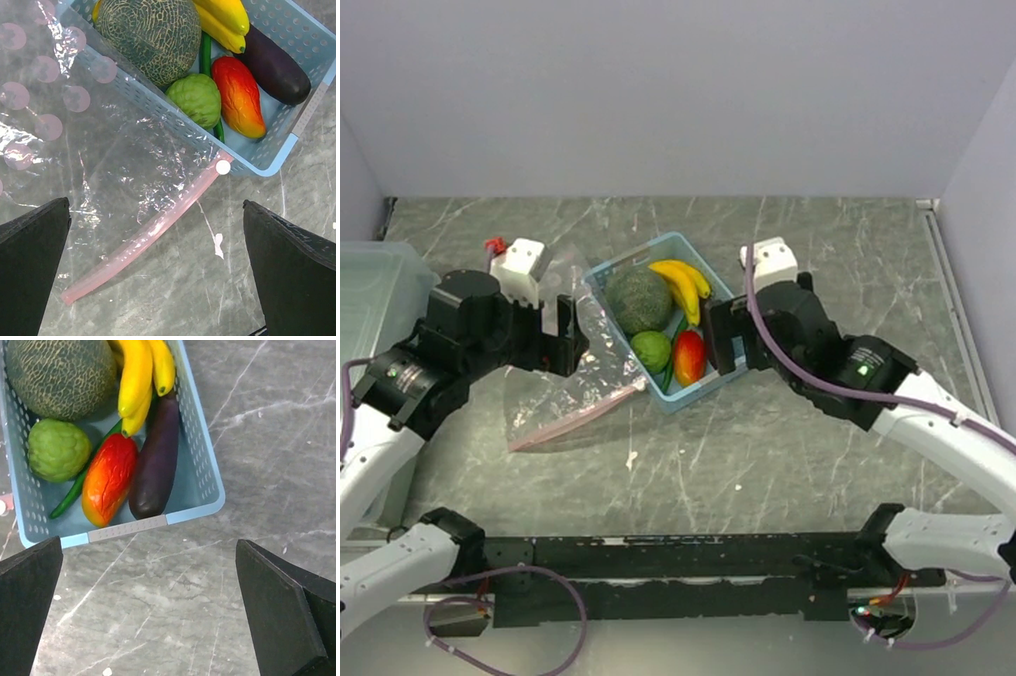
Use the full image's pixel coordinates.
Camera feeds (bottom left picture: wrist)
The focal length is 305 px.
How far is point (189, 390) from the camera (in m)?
0.338
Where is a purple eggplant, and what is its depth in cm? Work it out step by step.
Pixel: (157, 459)
Edges: (139, 451), (177, 460)
Size in pixels = √((177 - 139)² + (460 - 451)²) = 39 px
Actual size ≈ 4.4 cm
Distance = focal length × actual size / size in pixels = 305 × 4.4 / 39 = 34.4 cm
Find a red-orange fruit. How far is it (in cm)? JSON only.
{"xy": [108, 476], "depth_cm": 34.7}
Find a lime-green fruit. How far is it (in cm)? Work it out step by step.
Pixel: (57, 449)
Edges: (27, 445), (88, 458)
Size in pixels = √((88 - 27)² + (458 - 445)²) = 62 px
Actual size ≈ 6.7 cm
Distance = focal length × actual size / size in pixels = 305 × 6.7 / 62 = 33.0 cm
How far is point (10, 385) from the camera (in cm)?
33.0
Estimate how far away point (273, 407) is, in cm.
42.3
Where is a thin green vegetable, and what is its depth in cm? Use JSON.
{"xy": [76, 490], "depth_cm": 37.3}
